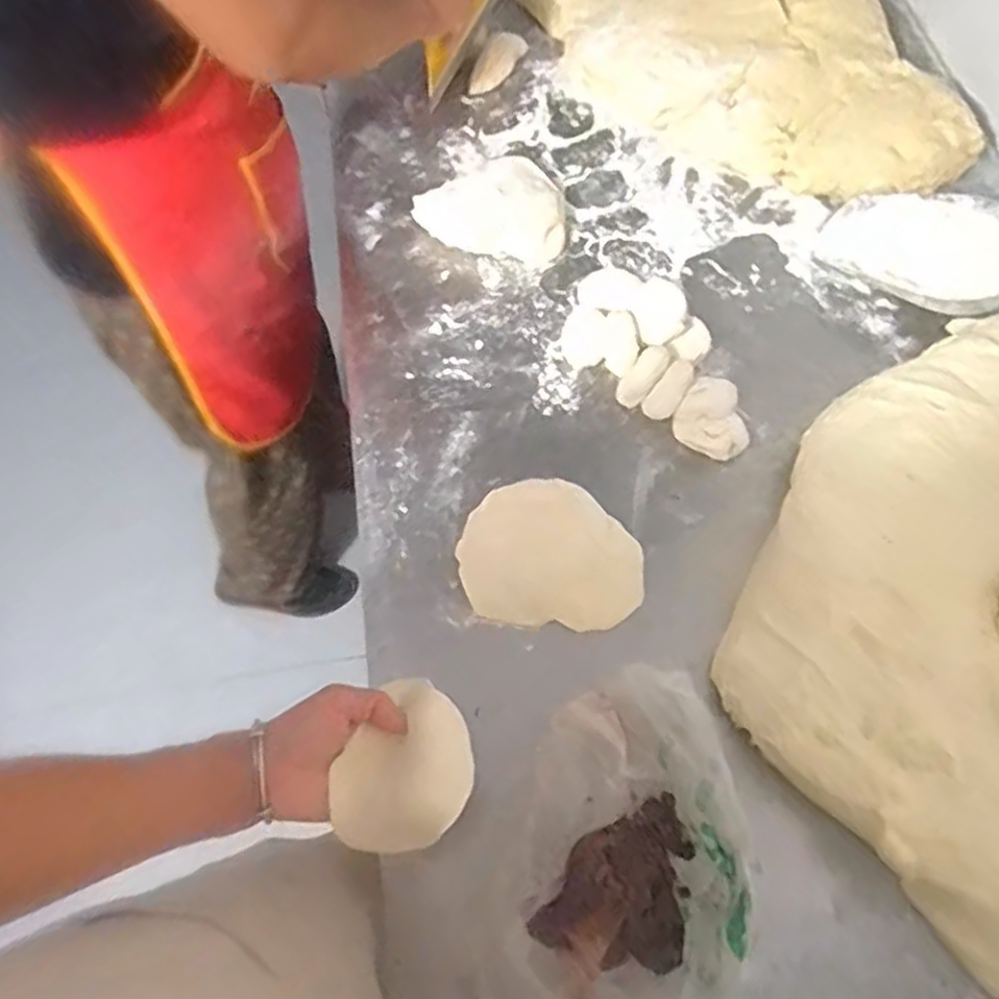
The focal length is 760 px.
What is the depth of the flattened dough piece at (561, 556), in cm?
69.1
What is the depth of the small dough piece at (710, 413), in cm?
73.4
